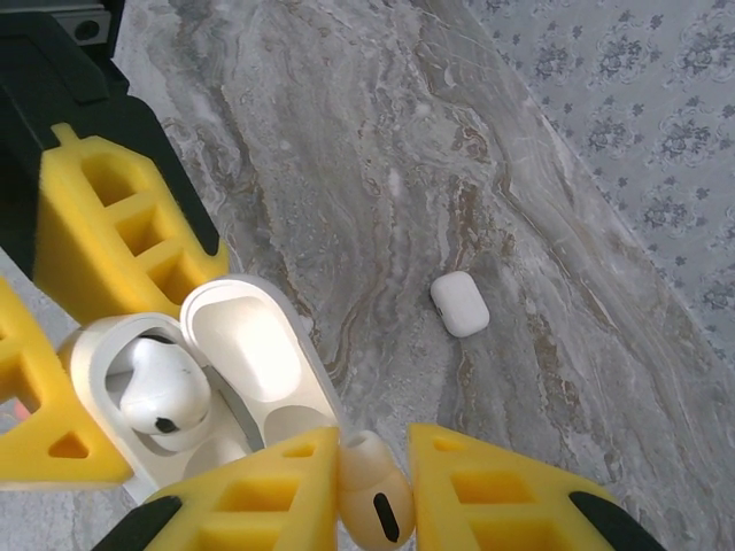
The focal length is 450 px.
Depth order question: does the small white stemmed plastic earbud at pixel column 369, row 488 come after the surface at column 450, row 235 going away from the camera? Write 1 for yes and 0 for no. 0
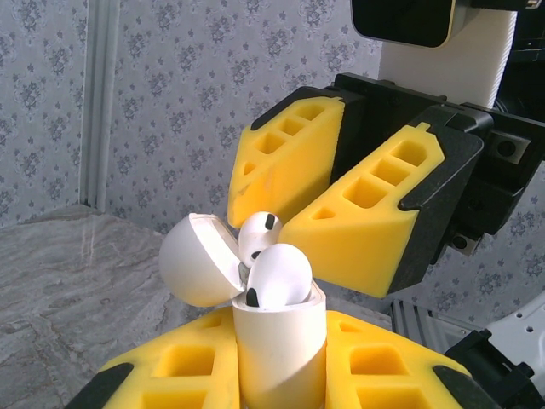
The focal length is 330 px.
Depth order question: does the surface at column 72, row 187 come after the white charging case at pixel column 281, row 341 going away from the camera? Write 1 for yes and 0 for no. 1
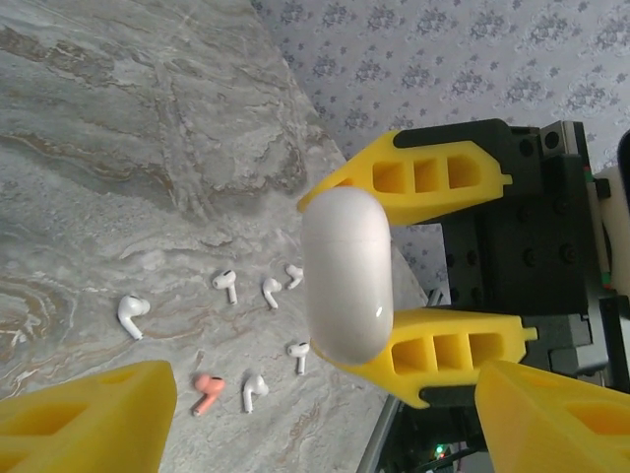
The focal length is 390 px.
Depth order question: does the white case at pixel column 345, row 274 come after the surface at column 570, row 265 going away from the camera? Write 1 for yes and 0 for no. 0
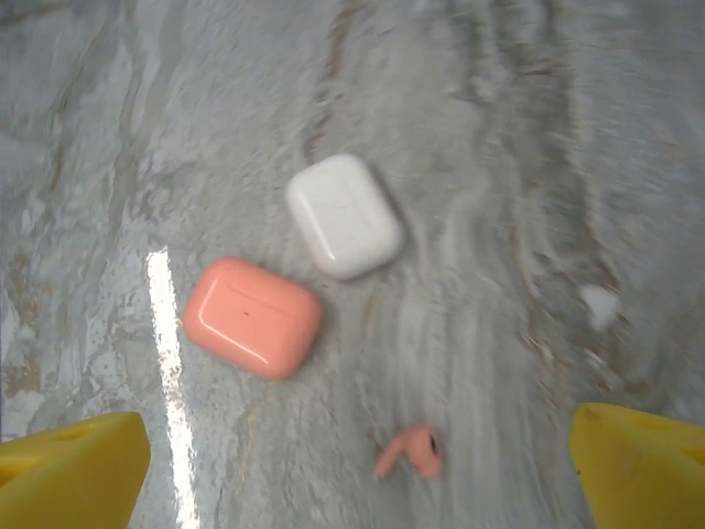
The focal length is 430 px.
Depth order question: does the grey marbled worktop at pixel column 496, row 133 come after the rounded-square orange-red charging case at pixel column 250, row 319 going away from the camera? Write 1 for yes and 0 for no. 1
